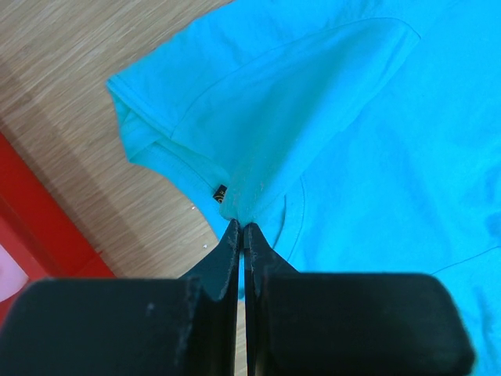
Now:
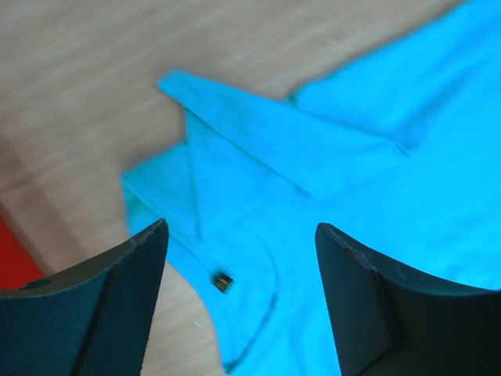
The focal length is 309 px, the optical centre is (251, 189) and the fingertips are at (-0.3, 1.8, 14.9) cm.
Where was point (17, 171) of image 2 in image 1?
[17, 92]
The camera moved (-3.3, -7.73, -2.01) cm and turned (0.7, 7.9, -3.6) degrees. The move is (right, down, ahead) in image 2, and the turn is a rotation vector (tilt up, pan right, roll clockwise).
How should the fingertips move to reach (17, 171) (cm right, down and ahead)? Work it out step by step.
In image 1: (17, 92)
Lens distortion: small
Corrected for the turn = (17, 92) rotated by (-0.7, -7.9, 3.6) degrees = (-49, 67)
Shift in y = 67 - 171 = -104 px
Pixels from centre = 67 - 189 = -122 px
Depth = (focal length × move down - pixels from centre × move ahead) / shift = (309 × (-7.73) - (-122) × (-2.01)) / (-104) = (-2388.57 - 245.22) / (-104) = -2633.79 / (-104) = 25.3 cm
Right of the camera ≈ -19.4 cm
Down from the camera ≈ -1.5 cm
From the fingertips = (right, down, depth) - fingertips = (-19.4, -1.5, 25.3) - (-0.3, 1.8, 14.9) = (-19.1, -3.3, 10.4) cm
Would closing now pinch that exact spot? no
